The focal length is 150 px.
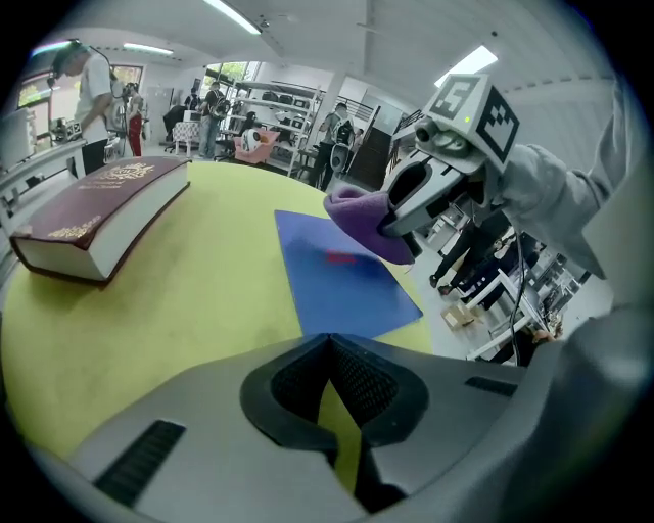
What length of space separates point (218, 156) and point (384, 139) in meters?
4.801

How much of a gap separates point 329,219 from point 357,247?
86 mm

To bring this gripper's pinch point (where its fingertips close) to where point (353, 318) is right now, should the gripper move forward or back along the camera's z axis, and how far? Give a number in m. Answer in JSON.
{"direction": "forward", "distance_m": 0.031}

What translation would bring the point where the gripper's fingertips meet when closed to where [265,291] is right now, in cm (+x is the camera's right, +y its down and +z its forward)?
(-6.1, -2.5, 1.7)

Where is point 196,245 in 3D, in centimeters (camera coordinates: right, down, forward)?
(-13.3, -1.4, 13.0)

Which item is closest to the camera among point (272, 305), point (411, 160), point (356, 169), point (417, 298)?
point (272, 305)

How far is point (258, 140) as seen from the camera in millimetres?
2417

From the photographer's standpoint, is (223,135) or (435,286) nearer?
(435,286)

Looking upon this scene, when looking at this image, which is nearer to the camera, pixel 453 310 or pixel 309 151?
pixel 453 310

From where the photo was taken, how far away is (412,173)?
16.3 centimetres

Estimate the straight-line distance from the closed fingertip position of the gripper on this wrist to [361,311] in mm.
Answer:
50

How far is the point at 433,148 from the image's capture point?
12.6cm

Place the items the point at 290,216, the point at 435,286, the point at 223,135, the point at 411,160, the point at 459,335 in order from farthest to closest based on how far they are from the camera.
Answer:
the point at 223,135
the point at 435,286
the point at 459,335
the point at 290,216
the point at 411,160

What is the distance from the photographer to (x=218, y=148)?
273.0cm

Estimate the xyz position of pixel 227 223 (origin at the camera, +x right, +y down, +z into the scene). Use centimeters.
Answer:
(-12.5, -4.6, 17.3)

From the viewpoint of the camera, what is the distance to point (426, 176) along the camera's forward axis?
13.5 cm

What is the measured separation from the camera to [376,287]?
188mm

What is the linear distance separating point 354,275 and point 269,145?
11.662 ft

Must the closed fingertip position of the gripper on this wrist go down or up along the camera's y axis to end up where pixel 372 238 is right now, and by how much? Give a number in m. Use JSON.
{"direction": "up", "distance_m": 0.078}

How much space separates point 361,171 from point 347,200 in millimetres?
5571

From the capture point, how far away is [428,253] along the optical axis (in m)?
3.272

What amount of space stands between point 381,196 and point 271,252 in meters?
0.129

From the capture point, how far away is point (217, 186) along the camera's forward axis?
0.234 metres

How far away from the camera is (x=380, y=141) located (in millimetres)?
4100

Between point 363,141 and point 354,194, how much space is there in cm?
552.9

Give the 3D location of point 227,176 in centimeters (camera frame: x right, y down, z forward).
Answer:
(-22.0, -18.4, 28.3)

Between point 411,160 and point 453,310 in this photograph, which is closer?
point 411,160
